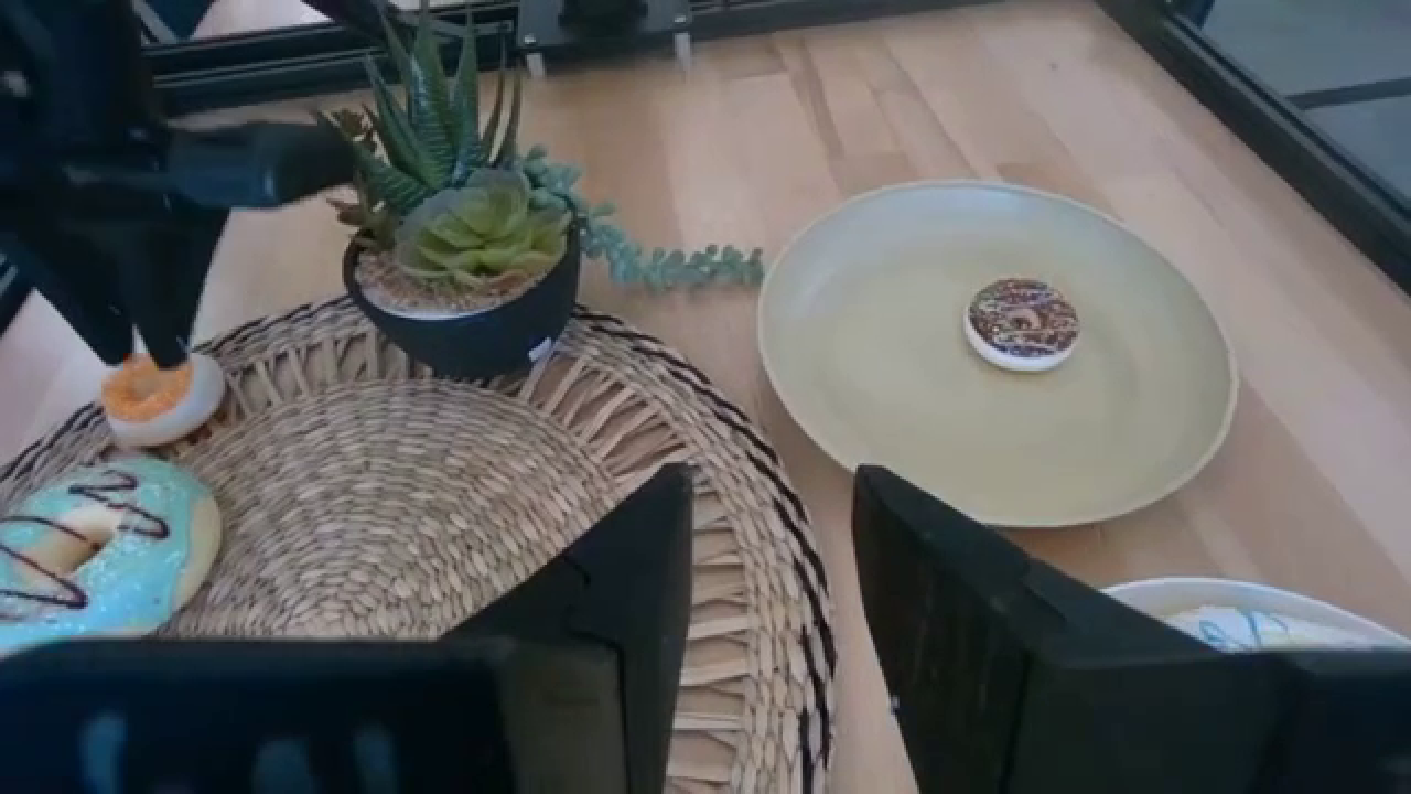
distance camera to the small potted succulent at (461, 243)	282 millimeters
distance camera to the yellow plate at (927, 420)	306 millimeters
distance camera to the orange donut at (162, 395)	318 millimeters
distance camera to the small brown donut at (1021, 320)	319 millimeters
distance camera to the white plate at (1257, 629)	217 millimeters
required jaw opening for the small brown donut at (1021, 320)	48 millimeters
